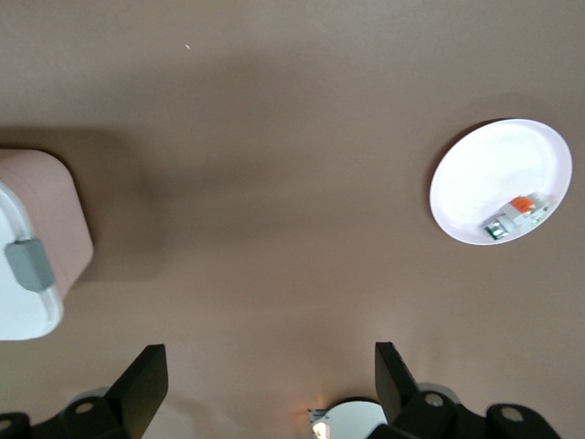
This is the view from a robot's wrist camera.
What's the z-distance of point (66, 44) from the camera? [metres] Just the number.
0.429
Please tell me the depth of point (229, 143) as seen from the camera. [metres] Just the number.
0.482
Need to know how much deeper point (228, 332) is than point (169, 39). [metres] Just the number.
0.222
Would point (198, 412) be more than 0.3 m from the camera in this shot? (Y/N)
Y
Estimate the camera's range to point (117, 402). [metres] Just the number.
0.112
